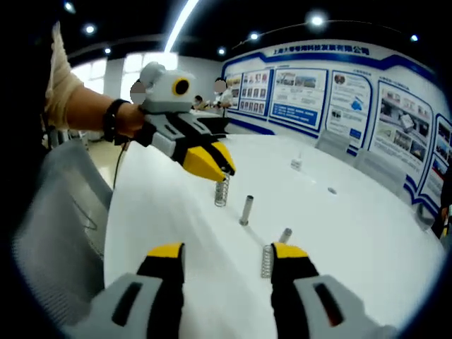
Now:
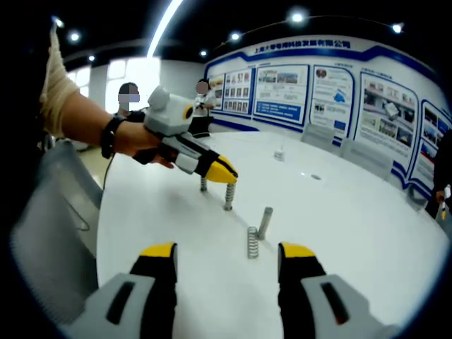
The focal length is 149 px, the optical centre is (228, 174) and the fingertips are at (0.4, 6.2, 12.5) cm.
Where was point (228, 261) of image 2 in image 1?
[240, 279]
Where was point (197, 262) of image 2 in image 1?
[208, 277]
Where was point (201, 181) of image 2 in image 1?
[217, 188]
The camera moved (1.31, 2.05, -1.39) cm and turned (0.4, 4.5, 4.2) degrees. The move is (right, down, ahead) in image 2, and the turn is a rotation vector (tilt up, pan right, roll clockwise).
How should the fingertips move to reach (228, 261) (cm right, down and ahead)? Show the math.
Match in image 1: (240, 279)
Lens distortion: too large to triangulate
Depth by eye ~ 17.3 cm
Right of the camera ~ 0.0 cm
Down from the camera ~ 11.5 cm
From the fingertips = (right, down, depth) - fingertips = (0.0, 11.5, 17.3) - (0.4, 6.2, 12.5) = (-0.4, 5.3, 4.8) cm
Between the fingers? no
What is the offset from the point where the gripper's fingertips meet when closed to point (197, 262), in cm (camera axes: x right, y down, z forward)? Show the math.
Match in image 1: (208, 277)
Lens distortion: too large to triangulate
Depth by eye ~ 16.6 cm
Right of the camera ~ -4.0 cm
Down from the camera ~ 11.3 cm
From the fingertips = (right, down, depth) - fingertips = (-4.0, 11.3, 16.6) - (0.4, 6.2, 12.5) = (-4.4, 5.1, 4.1) cm
Between the fingers? no
